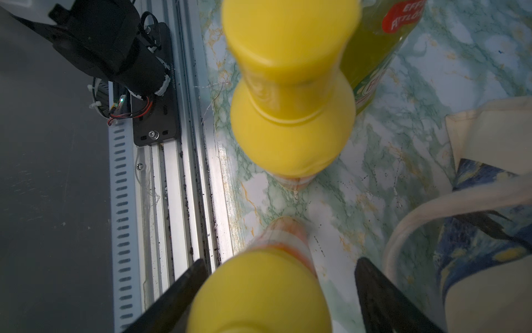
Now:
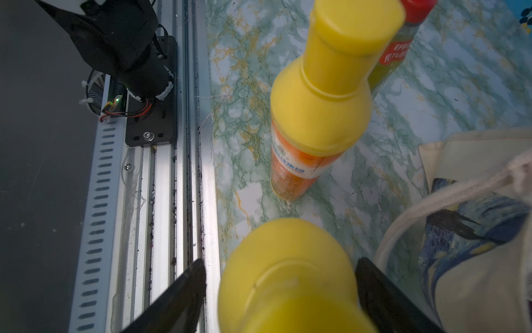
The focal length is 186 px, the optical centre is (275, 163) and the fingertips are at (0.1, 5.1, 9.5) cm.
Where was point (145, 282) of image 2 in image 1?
[169, 270]
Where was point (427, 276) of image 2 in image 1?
[439, 278]
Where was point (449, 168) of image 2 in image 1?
[479, 147]
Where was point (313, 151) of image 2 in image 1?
[287, 175]
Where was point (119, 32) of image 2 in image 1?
[96, 35]
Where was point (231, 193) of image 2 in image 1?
[237, 185]
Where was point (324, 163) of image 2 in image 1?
[308, 178]
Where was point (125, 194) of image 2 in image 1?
[141, 192]
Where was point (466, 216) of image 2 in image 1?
[494, 210]
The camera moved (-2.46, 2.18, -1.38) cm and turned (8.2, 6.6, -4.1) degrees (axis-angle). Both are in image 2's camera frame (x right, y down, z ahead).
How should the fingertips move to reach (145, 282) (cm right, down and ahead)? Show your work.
In image 1: (169, 270)
Lens distortion: small
With the camera's turn undone = (169, 270) rotated by (-8.2, -6.6, 4.1) degrees = (115, 310)
Shift in x = 115 − 145 = -30 px
Pixels from centre = 115 − 275 = -160 px
Depth = (focal length × move right − pixels from centre × move ahead) / shift = (186 × (-2.46) − (-160) × (-1.38)) / (-30) = (-457.56 − 220.8) / (-30) = -678.36 / (-30) = 22.6 cm
Right of the camera ≈ -16.0 cm
Down from the camera ≈ 13.6 cm
From the fingertips = (right, down, depth) − fingertips = (-16.0, 13.6, 22.6) − (0.1, 5.1, 9.5) = (-16.1, 8.5, 13.1) cm
Between the fingers? no
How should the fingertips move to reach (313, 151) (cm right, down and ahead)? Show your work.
In image 1: (287, 175)
Lens distortion: small
With the camera's turn undone = (287, 175) rotated by (-8.2, -6.6, 4.1) degrees = (264, 202)
Shift in y = 202 − 151 = 51 px
Pixels from centre = 202 − 163 = 39 px
Depth = (focal length × move down − pixels from centre × move ahead) / shift = (186 × 2.18 − 39 × (-1.38)) / 51 = (405.48 − (-53.82)) / 51 = 459.3 / 51 = 9.0 cm
Right of the camera = (x − centre x) × depth / focal length = (313 − 275) × 9.0 / 186 = 1.8 cm
Down from the camera = (y − centre y) × depth / focal length = (151 − 163) × 9.0 / 186 = -0.6 cm
From the fingertips = (right, down, depth) − fingertips = (1.8, -0.6, 9.0) − (0.1, 5.1, 9.5) = (1.7, -5.7, -0.5) cm
Between the fingers? no
